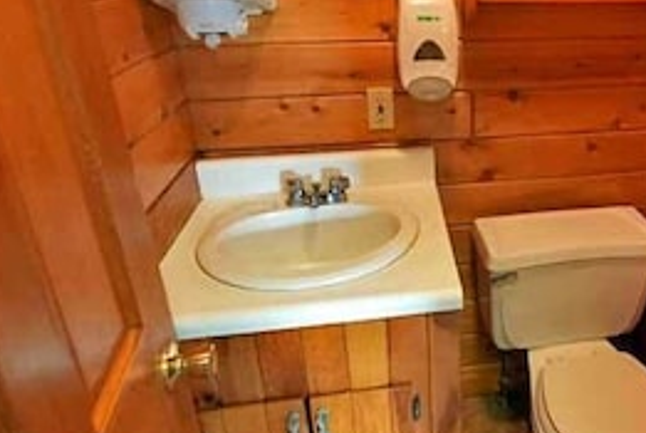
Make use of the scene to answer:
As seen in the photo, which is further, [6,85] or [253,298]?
[253,298]

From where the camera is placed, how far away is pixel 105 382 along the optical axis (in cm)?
70

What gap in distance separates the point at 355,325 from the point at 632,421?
69 centimetres

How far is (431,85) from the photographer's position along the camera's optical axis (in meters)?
1.31

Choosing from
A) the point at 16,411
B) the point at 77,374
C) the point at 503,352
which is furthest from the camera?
the point at 503,352

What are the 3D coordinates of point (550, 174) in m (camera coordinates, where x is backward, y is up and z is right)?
(-1.52, 0.12, 0.66)

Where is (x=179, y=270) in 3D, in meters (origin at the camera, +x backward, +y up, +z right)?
(-1.29, -0.10, -0.25)

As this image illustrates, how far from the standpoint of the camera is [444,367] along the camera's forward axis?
3.87 feet

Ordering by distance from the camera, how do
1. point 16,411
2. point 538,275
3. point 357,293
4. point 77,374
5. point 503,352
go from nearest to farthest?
point 16,411
point 77,374
point 357,293
point 538,275
point 503,352

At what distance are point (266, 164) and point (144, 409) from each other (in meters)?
0.83

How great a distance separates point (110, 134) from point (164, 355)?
0.30m

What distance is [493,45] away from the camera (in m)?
1.38

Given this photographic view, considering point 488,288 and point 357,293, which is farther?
point 488,288

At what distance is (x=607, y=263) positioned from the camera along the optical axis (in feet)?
4.42

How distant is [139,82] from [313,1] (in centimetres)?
41

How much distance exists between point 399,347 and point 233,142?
27.3 inches

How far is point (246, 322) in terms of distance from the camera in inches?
44.4

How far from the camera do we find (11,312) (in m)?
0.53

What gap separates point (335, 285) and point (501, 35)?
29.9 inches

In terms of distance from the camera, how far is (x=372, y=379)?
120 centimetres

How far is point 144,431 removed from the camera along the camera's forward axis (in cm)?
78

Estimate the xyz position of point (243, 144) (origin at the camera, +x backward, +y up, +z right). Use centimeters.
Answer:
(-155, 19, -17)

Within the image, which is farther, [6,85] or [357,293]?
[357,293]
